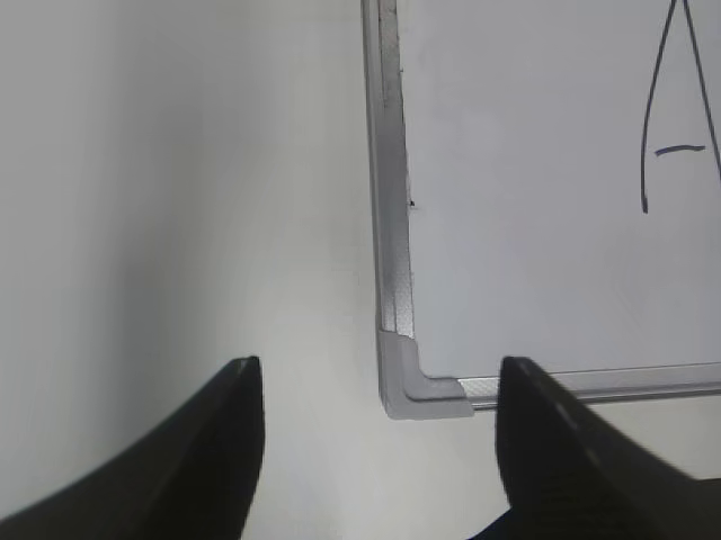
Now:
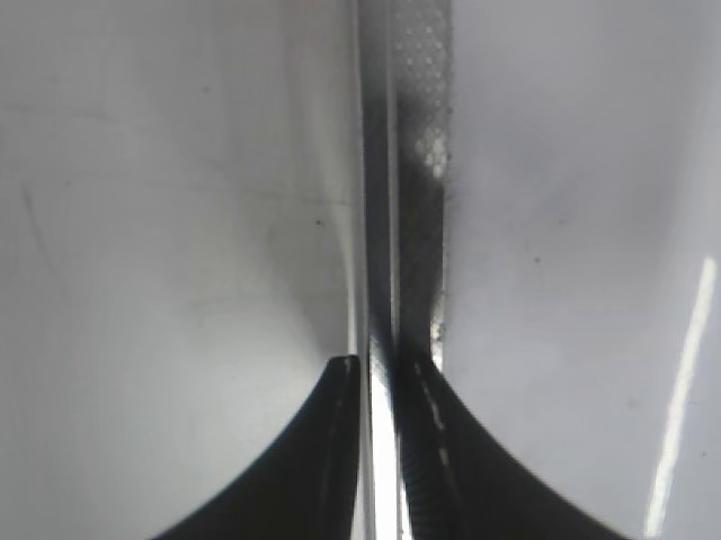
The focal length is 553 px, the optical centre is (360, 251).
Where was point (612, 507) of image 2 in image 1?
[470, 109]
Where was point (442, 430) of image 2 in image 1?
on the gripper
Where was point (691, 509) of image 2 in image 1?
[505, 111]
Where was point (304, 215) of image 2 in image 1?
out of view
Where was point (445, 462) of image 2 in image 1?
on the gripper
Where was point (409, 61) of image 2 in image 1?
out of view
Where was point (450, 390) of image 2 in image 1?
on the gripper
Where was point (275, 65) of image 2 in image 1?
out of view
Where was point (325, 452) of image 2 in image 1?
on the gripper
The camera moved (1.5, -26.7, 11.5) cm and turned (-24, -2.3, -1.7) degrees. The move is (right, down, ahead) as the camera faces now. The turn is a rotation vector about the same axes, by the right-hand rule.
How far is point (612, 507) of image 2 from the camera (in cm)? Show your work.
Match in image 1: (470, 109)
Lens distortion: small
With the camera's turn undone = (470, 109) rotated by (24, 2.3, 1.7) degrees = (532, -186)
Shift in y = -186 − 507 = -693 px
Pixels from centre = -186 − 251 = -437 px
Depth = (focal length × move down − pixels from centre × move ahead) / shift = (553 × (-26.7) − (-437) × 11.5) / (-693) = (-14765.1 − (-5025.5)) / (-693) = -9739.6 / (-693) = 14.1 cm
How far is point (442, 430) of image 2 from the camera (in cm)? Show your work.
Match in image 1: it moves with the camera, so can't triangulate
Depth ≈ 8.8 cm
